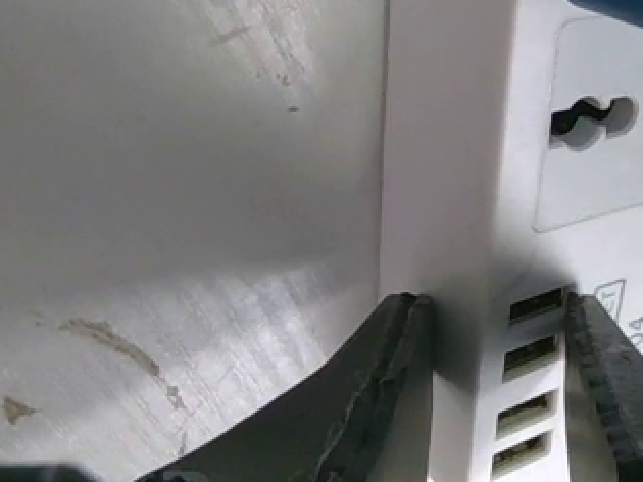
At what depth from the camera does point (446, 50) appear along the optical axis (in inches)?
5.09

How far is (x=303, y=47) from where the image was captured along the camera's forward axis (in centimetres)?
14.3

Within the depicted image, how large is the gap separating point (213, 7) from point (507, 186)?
0.050 metres

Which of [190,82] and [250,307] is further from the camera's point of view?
[250,307]

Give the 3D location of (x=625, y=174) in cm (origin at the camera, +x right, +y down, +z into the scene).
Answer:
(4.8, -1.0, 13.7)

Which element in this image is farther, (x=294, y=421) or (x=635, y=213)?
(x=635, y=213)

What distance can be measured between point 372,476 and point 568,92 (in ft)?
0.216

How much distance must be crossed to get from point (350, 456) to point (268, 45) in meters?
0.076

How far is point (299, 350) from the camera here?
0.174 metres

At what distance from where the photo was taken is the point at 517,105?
12.1cm

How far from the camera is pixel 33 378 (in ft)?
0.502

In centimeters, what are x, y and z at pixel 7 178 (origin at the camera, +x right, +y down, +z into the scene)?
(-4.3, -0.9, 13.6)

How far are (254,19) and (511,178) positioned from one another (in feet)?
0.149

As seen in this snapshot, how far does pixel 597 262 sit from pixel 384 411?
0.206ft

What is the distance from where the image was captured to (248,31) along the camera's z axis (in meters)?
0.138

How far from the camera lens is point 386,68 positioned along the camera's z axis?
5.92 inches

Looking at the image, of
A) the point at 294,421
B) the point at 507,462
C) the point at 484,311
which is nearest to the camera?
the point at 294,421

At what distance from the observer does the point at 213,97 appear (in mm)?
142

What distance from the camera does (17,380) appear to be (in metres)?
0.152

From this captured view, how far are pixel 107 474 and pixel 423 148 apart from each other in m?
0.081

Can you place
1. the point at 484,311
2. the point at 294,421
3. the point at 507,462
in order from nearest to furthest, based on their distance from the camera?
the point at 294,421
the point at 484,311
the point at 507,462

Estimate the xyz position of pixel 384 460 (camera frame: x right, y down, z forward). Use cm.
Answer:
(0.6, 2.2, 9.0)

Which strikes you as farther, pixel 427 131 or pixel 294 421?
pixel 427 131
